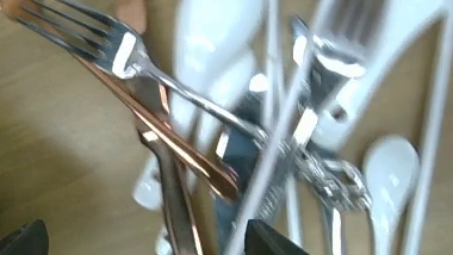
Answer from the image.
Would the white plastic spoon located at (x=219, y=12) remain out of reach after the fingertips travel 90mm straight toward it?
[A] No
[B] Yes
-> [B] Yes
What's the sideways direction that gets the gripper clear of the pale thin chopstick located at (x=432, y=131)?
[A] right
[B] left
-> [B] left
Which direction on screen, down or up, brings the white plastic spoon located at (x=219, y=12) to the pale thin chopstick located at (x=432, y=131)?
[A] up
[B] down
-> [B] down
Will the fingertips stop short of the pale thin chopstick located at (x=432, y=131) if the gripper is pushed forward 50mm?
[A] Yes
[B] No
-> [A] Yes
